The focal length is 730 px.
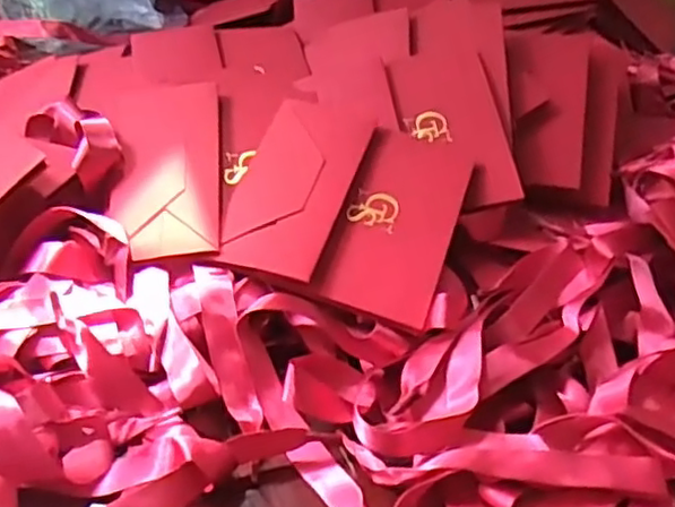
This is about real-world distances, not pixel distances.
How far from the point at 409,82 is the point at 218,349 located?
25.8 cm

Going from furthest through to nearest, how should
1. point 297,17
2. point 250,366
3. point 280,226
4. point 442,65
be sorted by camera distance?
point 297,17, point 442,65, point 280,226, point 250,366

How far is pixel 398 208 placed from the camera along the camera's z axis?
46.8cm

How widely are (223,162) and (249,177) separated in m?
0.021

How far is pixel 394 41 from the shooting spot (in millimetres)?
566

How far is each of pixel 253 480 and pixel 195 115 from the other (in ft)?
0.820

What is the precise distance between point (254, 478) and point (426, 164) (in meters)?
0.235

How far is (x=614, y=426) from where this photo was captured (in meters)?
0.386

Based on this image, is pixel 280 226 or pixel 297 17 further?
pixel 297 17

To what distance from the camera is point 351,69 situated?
551mm

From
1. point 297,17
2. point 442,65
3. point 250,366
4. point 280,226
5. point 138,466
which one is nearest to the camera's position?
point 138,466

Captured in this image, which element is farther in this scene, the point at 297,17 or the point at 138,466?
the point at 297,17

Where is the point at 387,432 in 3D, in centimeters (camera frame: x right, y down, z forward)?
(2.6, 9.2, 37.5)

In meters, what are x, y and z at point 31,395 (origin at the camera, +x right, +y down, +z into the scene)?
(-0.155, 0.072, 0.361)

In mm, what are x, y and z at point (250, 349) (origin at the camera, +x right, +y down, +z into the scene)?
(-49, 54, 408)

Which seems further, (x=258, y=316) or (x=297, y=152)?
(x=297, y=152)

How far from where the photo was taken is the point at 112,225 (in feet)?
1.442

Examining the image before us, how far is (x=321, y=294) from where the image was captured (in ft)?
1.408

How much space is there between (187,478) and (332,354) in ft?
0.390

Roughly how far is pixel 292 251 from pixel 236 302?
4.6cm

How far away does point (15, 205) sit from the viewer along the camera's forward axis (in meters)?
0.434

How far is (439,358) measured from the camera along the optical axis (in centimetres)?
40.2

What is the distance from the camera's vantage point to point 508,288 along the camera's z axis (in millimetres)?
453
